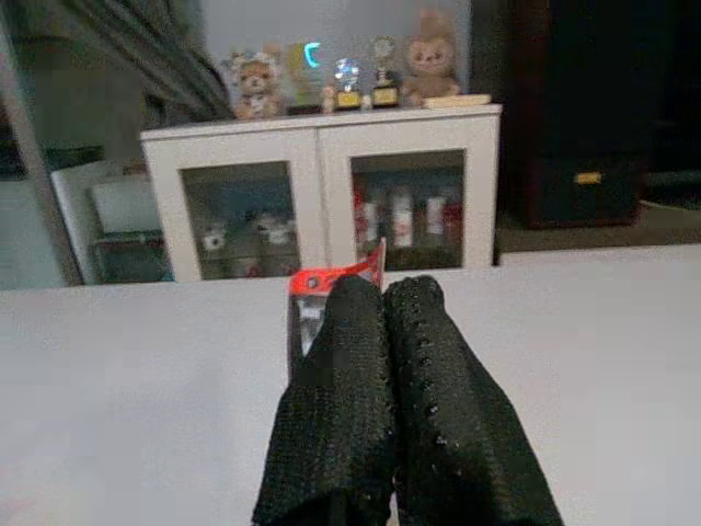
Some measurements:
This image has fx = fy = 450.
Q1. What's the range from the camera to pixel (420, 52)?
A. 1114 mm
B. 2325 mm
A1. A

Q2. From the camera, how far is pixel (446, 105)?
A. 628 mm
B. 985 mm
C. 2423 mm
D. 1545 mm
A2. B

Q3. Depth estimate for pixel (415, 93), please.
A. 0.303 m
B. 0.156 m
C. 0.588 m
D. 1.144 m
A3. D

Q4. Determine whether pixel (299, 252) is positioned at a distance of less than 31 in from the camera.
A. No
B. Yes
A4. A

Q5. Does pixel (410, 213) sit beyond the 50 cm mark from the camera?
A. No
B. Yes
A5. B

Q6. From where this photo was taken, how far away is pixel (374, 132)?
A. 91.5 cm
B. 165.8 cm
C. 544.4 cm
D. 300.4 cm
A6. A

